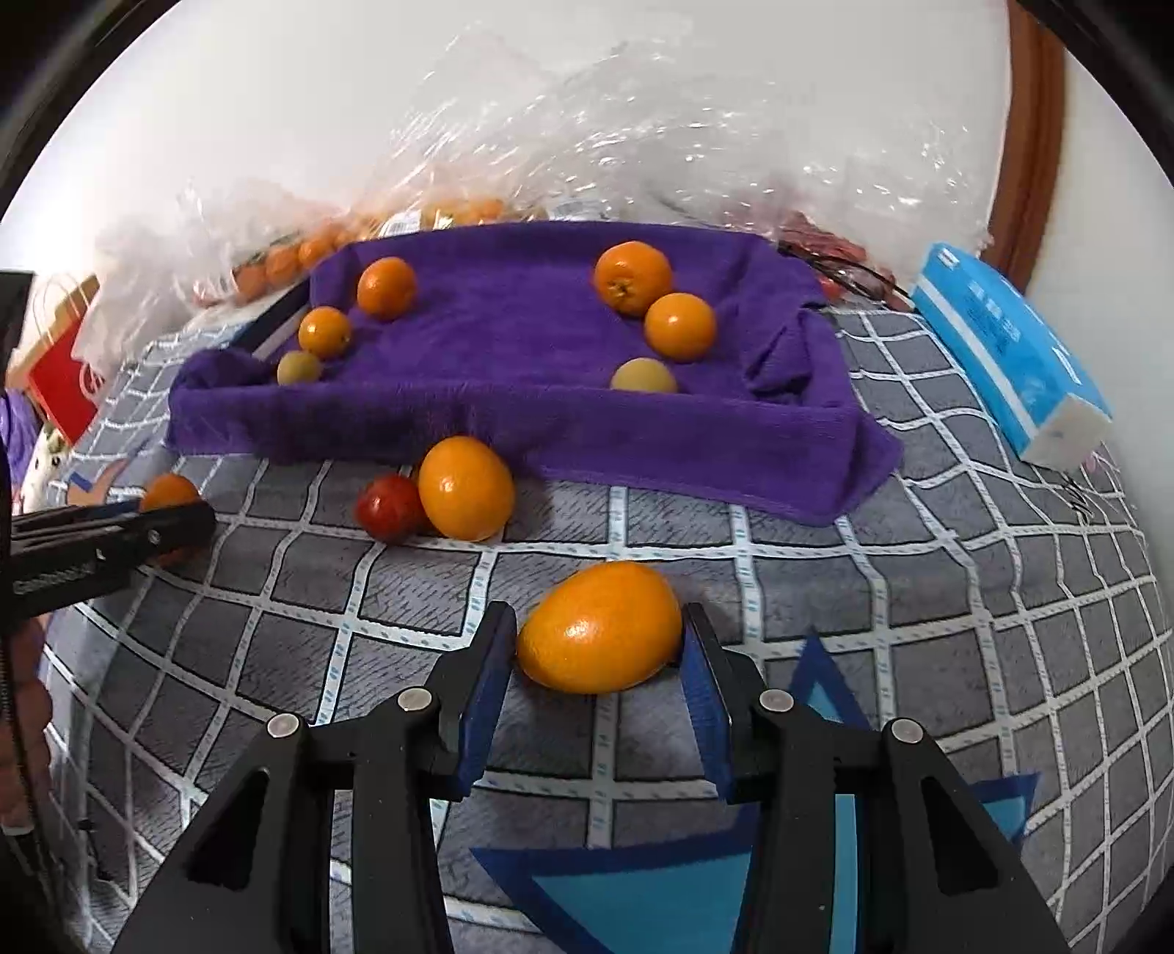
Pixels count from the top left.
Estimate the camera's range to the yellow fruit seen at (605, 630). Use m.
roughly 0.100 meters
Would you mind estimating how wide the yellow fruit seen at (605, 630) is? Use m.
roughly 0.042 meters
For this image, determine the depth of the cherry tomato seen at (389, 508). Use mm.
roughly 141 millimeters
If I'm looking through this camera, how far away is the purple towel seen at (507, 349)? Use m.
roughly 0.219 meters
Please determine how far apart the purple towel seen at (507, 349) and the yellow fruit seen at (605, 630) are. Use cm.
roughly 16.6 centimeters
